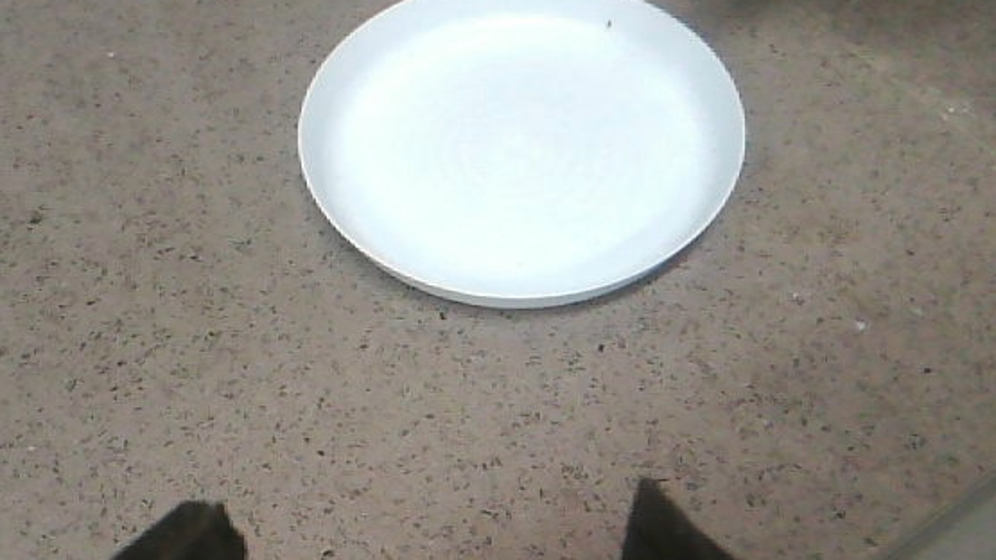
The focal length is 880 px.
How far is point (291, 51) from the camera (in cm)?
42.7
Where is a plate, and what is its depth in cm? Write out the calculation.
Position in the image: (519, 140)
Endpoints: (298, 141), (743, 141)
Apparent size = 743 - 298 = 445 px
Physical size ~ 18.2 cm
Distance = focal length * physical size / apparent size = 880 * 18.2 / 445 = 36.0 cm
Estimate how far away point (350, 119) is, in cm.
38.9
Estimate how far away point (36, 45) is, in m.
0.440
